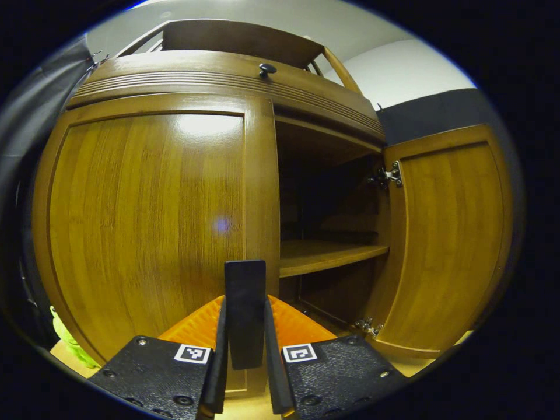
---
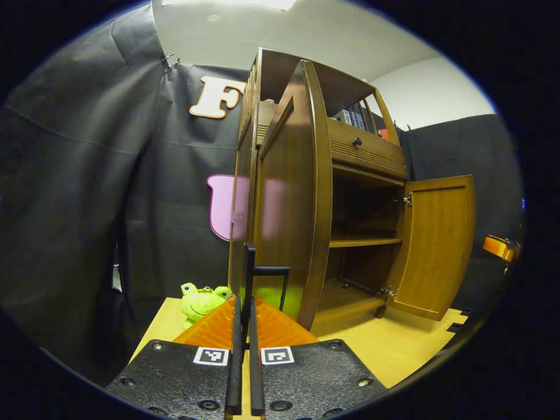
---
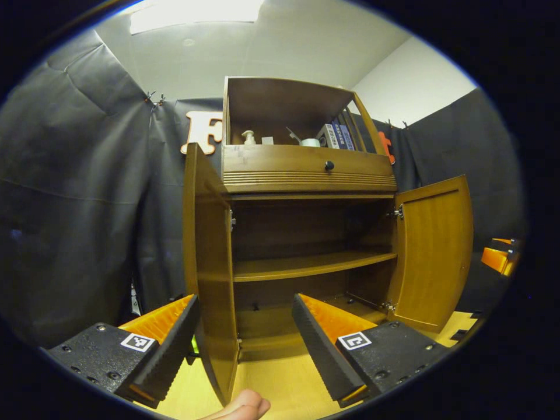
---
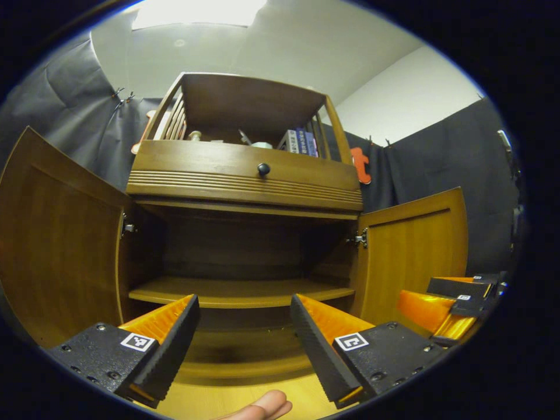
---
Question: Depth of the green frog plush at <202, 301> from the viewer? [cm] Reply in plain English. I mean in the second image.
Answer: The depth at the green frog plush at <202, 301> is 39.2 cm.

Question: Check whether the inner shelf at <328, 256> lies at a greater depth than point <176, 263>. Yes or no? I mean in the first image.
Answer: Yes.

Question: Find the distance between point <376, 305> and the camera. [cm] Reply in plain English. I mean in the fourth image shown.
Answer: The distance between the camera and point <376, 305> comes out to 33.3 cm.

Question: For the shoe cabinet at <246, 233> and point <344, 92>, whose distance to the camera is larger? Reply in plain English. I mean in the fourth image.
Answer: When the shoe cabinet at <246, 233> and point <344, 92> are compared by camera distance, the farther is point <344, 92>.

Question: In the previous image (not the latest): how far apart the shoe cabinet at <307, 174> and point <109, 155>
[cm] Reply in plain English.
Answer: The 3D distance between the shoe cabinet at <307, 174> and point <109, 155> comes to 63.0 cm.

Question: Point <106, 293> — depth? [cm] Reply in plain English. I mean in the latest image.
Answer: Relative to the camera, point <106, 293> sits at a depth of 17.4 cm.

